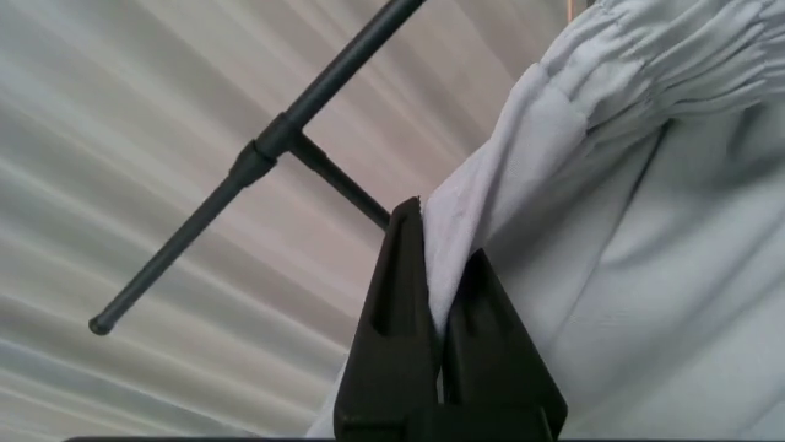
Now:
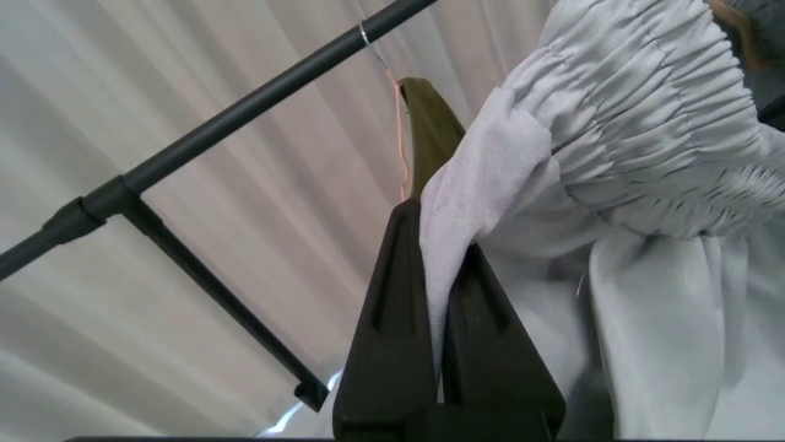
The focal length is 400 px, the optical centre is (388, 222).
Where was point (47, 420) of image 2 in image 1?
[258, 333]
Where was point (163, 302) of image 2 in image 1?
[326, 235]
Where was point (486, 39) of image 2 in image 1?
out of view
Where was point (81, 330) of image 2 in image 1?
[267, 263]
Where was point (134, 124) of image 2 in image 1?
[274, 69]
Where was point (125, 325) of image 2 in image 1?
[299, 257]
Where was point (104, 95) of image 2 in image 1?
[245, 45]
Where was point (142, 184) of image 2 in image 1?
[303, 118]
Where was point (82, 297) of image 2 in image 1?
[263, 235]
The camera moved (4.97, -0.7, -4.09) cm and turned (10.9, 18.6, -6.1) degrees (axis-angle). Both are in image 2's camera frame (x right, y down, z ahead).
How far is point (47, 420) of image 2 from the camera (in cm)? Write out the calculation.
Match in image 1: (258, 333)
Lens distortion: small
With the camera's turn undone = (258, 333) rotated by (-10.9, -18.6, 6.1) degrees = (51, 426)
Disparity in y = 426 - 420 = 6 px, too small to triangulate
Estimated depth ~ 105.3 cm
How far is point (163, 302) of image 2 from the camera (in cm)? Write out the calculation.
Match in image 1: (326, 235)
Lens distortion: small
With the camera's turn undone = (326, 235) rotated by (-10.9, -18.6, 6.1) degrees = (171, 304)
Disparity in x = 171 - 163 = 8 px, too small to triangulate
Estimated depth ~ 112.9 cm
